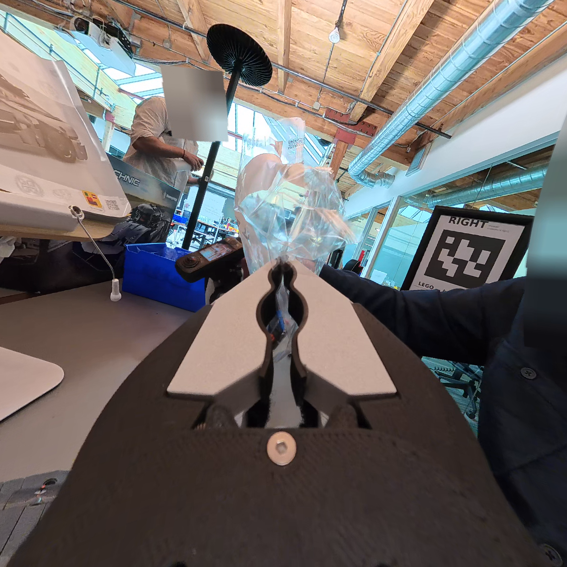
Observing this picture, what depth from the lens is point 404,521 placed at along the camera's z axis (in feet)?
0.132

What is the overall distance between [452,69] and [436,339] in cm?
247.8

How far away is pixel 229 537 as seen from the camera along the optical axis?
0.127ft

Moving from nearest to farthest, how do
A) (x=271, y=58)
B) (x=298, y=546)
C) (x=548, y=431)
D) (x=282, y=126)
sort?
(x=298, y=546) < (x=282, y=126) < (x=548, y=431) < (x=271, y=58)

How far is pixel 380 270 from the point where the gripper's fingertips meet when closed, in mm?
4251

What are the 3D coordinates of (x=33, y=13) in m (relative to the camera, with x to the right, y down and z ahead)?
(-3.791, -4.104, 3.611)

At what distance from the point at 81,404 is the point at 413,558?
30.3 centimetres

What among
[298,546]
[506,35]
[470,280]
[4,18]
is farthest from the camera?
[4,18]

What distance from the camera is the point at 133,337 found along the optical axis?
369 mm

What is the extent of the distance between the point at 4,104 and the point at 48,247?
25.5 centimetres

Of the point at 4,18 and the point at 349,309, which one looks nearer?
the point at 349,309

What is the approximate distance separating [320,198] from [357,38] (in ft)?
12.855

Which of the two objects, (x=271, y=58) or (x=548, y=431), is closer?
(x=548, y=431)

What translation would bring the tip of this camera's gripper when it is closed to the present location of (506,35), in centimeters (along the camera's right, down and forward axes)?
(139.7, -153.5, 133.6)

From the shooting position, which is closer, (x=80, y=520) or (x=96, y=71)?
(x=80, y=520)

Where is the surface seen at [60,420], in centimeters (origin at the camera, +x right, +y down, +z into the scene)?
(-19.8, 12.2, 21.2)

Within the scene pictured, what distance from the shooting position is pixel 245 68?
148.0cm

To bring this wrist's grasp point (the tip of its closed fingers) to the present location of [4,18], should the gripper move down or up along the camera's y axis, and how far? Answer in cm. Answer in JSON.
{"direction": "up", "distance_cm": 500.4}

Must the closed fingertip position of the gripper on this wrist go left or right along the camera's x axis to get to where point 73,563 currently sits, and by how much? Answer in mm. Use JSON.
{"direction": "left", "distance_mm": 32}

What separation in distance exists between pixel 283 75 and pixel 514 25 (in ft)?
9.388

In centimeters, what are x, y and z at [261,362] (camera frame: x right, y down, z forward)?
(-0.7, 2.4, 7.2)

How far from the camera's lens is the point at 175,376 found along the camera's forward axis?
68 mm

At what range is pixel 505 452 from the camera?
0.277 metres

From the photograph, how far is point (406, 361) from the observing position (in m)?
0.072

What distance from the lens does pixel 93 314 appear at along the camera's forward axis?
0.393 metres

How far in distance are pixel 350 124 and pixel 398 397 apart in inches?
186.69

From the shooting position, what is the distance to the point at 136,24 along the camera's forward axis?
11.838 feet
